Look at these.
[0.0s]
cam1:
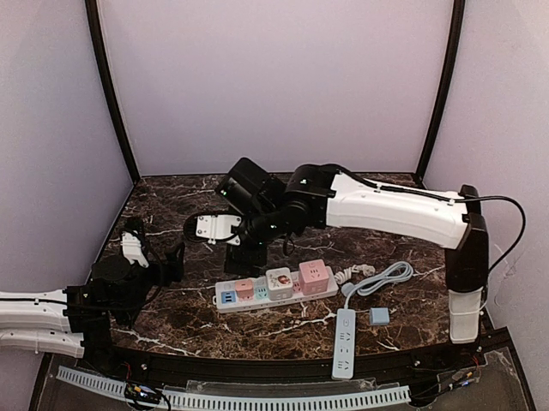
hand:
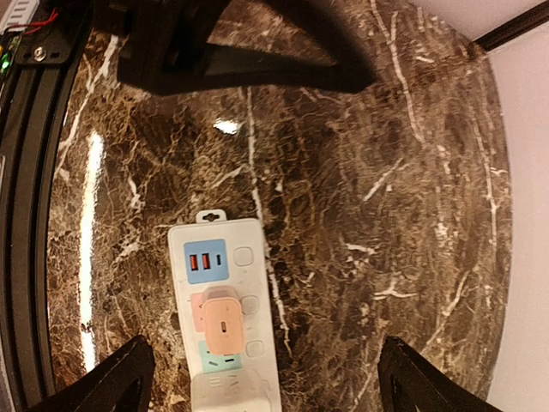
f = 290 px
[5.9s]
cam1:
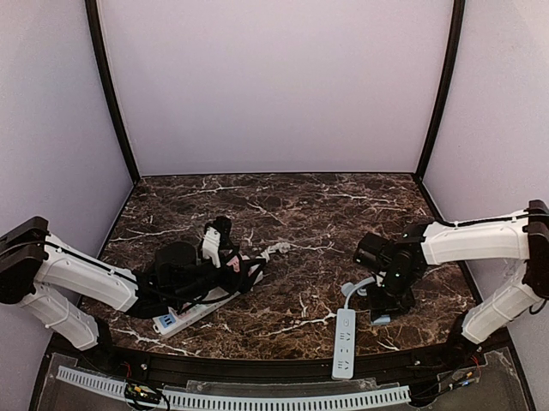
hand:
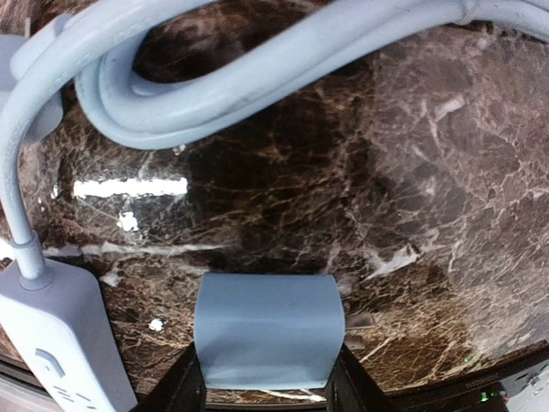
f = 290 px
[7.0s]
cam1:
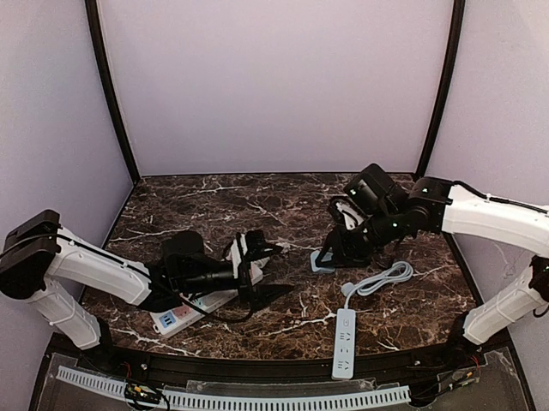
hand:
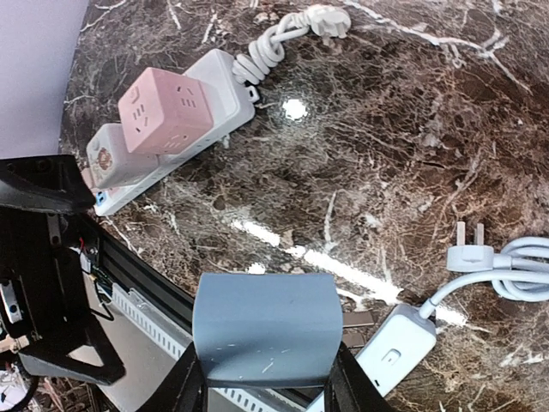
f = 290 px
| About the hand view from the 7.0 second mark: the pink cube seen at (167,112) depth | 217 mm |
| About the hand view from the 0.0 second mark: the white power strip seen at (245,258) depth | 240 mm |
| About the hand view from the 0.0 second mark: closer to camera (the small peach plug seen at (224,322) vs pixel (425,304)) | The small peach plug seen at (224,322) |
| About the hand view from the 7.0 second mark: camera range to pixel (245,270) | 300 mm |
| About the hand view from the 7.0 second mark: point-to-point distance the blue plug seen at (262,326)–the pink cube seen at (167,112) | 193 mm |
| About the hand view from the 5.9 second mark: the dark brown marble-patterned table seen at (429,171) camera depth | 79 mm |
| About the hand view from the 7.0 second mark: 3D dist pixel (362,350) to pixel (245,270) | 141 mm |
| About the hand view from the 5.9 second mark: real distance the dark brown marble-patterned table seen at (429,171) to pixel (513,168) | 39 mm |
